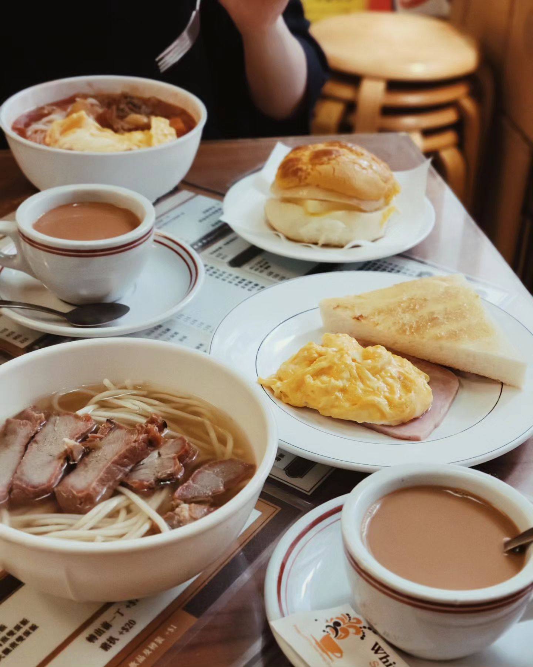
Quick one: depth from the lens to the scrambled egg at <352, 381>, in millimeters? Approx. 671 mm.
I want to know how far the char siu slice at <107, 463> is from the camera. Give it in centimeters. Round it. Approx. 58 cm.
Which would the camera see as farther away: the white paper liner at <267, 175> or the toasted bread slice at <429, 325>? The white paper liner.
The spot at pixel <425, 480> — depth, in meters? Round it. Approx. 0.56 m.
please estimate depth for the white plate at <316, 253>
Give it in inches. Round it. Approx. 33 in.
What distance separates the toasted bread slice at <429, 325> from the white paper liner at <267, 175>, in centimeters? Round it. Approx. 25 cm.
